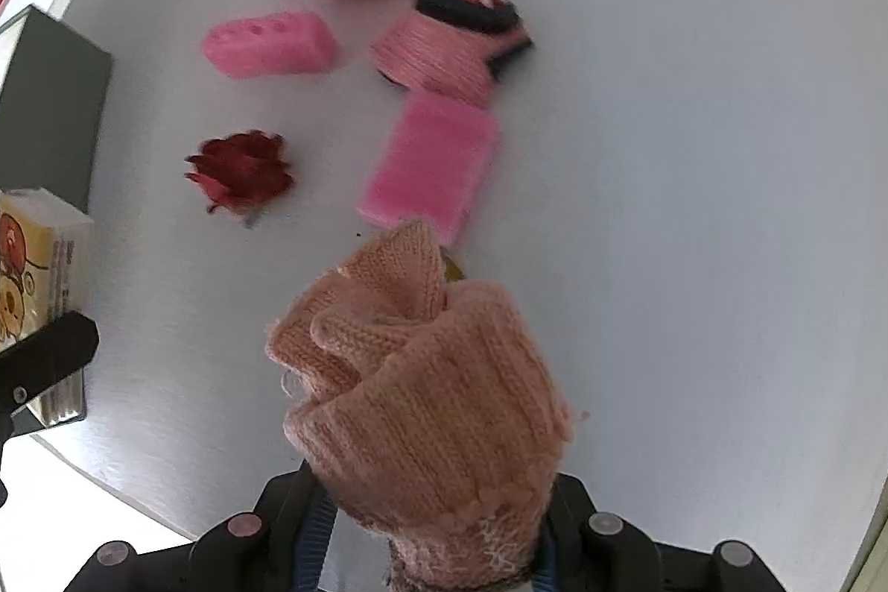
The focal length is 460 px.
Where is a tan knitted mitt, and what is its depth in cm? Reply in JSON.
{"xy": [432, 420], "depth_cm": 7.2}
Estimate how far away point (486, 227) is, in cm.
21.3
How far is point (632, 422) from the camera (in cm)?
20.9
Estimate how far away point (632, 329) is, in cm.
20.7
